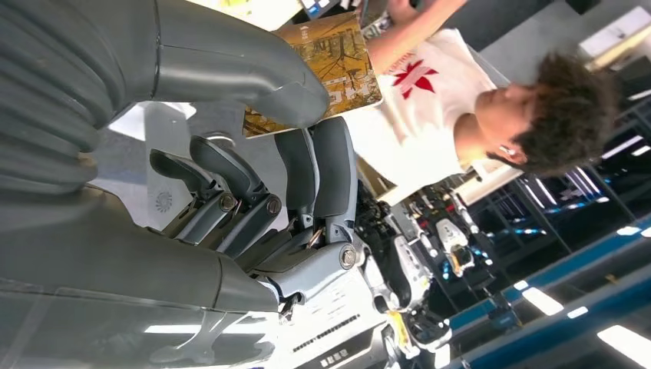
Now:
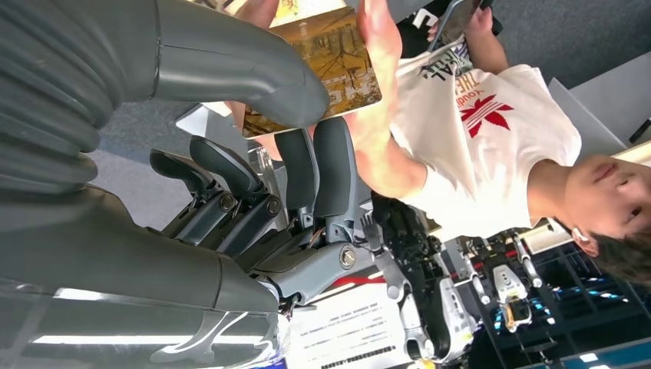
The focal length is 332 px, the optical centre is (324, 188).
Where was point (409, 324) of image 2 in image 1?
[373, 283]
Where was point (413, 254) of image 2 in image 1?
[367, 219]
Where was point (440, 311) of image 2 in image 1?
[398, 266]
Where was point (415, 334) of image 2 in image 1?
[380, 290]
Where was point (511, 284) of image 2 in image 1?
[453, 234]
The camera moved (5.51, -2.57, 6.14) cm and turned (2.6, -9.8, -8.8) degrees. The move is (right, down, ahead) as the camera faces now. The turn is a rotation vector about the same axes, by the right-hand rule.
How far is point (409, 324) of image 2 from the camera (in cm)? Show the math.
In image 1: (373, 283)
Lens distortion: small
Without the rotation = (373, 283) rotated by (-2.6, 9.8, 8.8) degrees = (417, 315)
Disparity in y = 315 - 324 = -9 px, too small to triangulate
Estimated depth ≈ 163.9 cm
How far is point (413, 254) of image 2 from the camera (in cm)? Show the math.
In image 1: (367, 219)
Lens distortion: small
Without the rotation = (367, 219) rotated by (-2.6, 9.8, 8.8) degrees = (420, 247)
Disparity in x = 420 - 413 = 7 px, too small to triangulate
Estimated depth ≈ 186.4 cm
